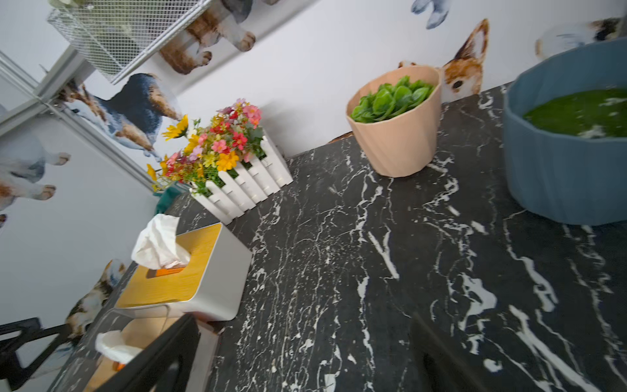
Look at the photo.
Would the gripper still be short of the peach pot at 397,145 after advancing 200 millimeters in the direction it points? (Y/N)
Y
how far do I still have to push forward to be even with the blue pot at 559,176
Approx. 0.118 meters.
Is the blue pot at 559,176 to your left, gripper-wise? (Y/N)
N
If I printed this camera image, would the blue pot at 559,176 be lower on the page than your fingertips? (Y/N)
N.
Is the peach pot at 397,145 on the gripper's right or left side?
It's right for the peach pot at 397,145.
